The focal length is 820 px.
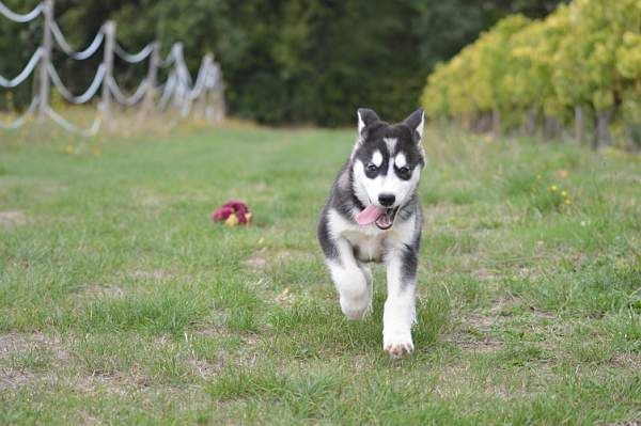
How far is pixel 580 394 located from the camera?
3.27 m

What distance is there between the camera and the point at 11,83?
13055mm

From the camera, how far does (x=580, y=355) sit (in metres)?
3.77

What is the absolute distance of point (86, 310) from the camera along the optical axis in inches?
172

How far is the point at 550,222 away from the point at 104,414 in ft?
14.8

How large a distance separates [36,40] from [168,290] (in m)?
12.1

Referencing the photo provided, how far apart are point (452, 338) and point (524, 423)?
1159 millimetres

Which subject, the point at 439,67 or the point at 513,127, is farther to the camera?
the point at 439,67

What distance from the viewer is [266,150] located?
17312 mm

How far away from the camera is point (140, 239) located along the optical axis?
20.5 ft

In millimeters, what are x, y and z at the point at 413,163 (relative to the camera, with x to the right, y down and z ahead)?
(475, -250, 4156)

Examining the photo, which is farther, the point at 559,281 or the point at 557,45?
the point at 557,45

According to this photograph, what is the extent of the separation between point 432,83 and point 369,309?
2664cm

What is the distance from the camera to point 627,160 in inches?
415

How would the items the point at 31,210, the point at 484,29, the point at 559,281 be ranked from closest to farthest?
the point at 559,281 → the point at 31,210 → the point at 484,29

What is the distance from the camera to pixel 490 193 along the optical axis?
26.8ft

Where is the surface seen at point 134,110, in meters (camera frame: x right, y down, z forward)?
(-4.56, -2.51, 20.00)

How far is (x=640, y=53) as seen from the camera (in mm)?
10250

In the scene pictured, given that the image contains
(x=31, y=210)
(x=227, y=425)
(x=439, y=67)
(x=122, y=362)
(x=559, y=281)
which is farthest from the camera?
(x=439, y=67)

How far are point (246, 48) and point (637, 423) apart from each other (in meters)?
31.0

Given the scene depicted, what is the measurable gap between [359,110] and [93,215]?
3.70m

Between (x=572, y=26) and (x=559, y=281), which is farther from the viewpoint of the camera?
(x=572, y=26)

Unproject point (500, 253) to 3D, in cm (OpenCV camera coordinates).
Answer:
(129, 29, 585)
